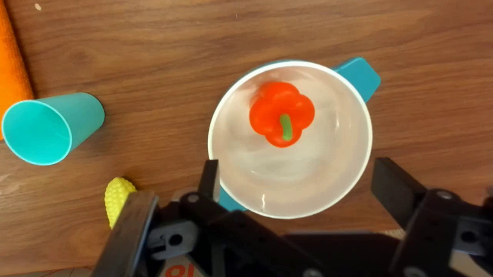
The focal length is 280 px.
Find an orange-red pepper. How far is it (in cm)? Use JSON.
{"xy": [281, 109], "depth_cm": 22.6}
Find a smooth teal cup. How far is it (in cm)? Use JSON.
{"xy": [48, 124], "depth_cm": 24.7}
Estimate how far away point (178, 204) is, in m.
0.12
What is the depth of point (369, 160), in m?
0.30
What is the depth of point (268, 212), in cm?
24.5
